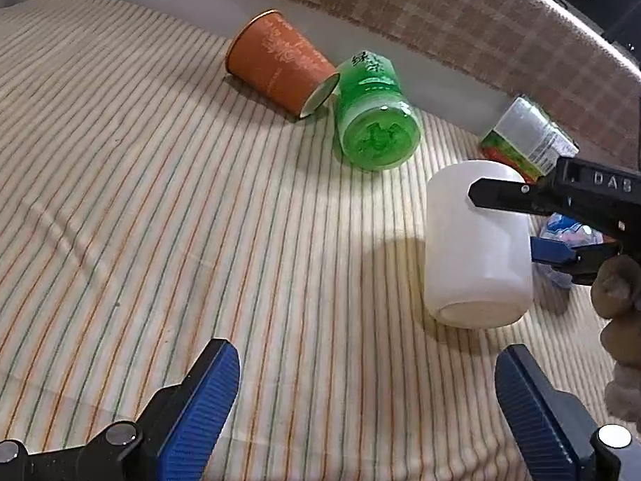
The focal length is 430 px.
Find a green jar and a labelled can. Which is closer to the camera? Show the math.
Green jar: at (376, 113), depth ~ 32.3 cm
Labelled can: at (530, 134), depth ~ 44.8 cm
Depths: 32.3 < 44.8
Closer: green jar
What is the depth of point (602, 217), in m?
0.20
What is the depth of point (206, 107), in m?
0.33
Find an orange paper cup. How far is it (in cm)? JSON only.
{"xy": [282, 64], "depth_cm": 33.1}
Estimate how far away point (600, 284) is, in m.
0.21
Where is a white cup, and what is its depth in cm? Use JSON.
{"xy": [477, 250], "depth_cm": 25.3}
